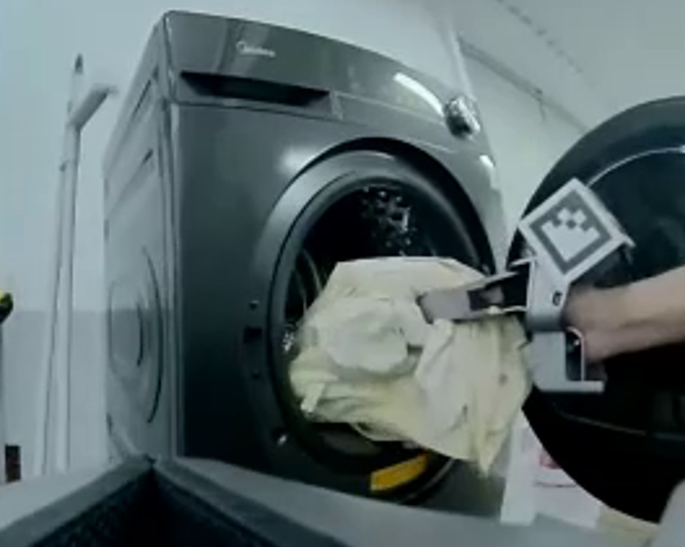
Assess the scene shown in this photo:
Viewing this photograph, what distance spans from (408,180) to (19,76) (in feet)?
3.563

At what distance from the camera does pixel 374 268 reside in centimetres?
43.4

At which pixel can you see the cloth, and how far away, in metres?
(395, 359), 0.404 metres

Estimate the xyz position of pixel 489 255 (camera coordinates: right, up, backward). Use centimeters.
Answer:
(23.3, 2.7, -67.6)

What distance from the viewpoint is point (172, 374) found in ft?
1.122

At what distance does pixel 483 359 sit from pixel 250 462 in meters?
0.247

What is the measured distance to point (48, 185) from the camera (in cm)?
82.1

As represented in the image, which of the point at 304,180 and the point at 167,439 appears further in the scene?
the point at 304,180

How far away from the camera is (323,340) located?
16.59 inches

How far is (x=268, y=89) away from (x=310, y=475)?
43.7 centimetres

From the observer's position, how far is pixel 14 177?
2.476ft

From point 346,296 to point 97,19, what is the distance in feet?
4.122

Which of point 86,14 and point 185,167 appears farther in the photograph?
point 86,14

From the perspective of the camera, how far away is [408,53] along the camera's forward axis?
81.16 inches

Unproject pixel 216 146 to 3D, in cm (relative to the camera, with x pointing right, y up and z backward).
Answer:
(-11.8, 13.0, -37.4)

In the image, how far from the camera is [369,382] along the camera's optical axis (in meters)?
0.416

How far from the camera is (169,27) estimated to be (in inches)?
14.42

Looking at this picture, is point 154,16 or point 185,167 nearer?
point 185,167
